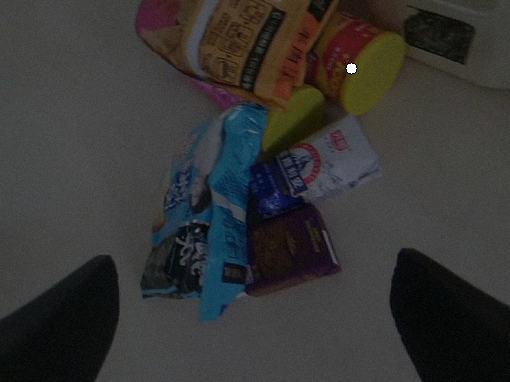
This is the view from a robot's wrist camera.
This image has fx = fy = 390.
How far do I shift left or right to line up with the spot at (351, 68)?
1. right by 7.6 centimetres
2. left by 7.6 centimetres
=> 1
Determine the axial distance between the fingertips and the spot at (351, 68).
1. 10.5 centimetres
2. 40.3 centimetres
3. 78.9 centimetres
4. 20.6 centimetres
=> 4
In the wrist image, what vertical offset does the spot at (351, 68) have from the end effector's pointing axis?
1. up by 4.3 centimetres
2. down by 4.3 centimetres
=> 1
